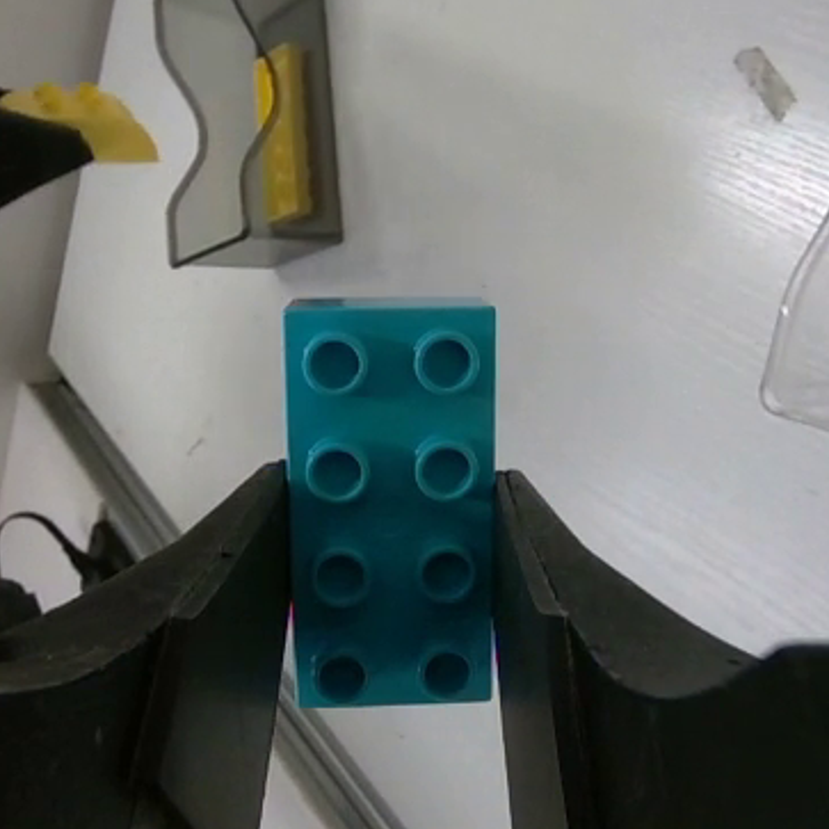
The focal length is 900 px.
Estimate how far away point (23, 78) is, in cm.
69.0
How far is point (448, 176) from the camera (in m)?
0.423
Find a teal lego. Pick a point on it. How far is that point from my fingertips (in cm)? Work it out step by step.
Where the fingertips would meet: at (393, 488), depth ~ 14.9 cm
Teal lego: at (391, 377), depth ~ 13.1 cm
Forward = object depth - fingertip depth = 13.1 - 14.9 = -1.8 cm
Right of the fingertips ~ 0.0 cm
Down from the fingertips ~ -1.8 cm
Straight-line distance = sqrt(forward**2 + right**2 + down**2) = sqrt((-1.8)**2 + 0.0**2 + (-1.8)**2) = 2.5 cm
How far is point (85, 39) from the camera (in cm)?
70.4
